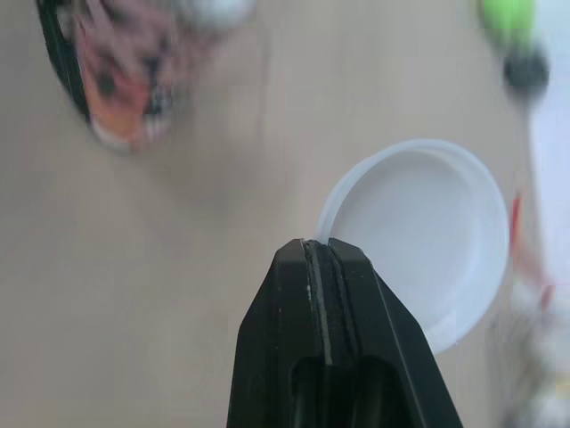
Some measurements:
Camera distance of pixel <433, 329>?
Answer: ~5.6 inches
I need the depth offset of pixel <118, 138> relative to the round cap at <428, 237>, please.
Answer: ~3.8 inches
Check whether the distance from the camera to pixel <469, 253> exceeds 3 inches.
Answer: yes
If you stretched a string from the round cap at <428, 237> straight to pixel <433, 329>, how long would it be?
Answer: ~1.5 inches
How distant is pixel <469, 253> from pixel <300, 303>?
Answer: ~4.3 inches
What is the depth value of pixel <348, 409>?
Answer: ~2.4 inches
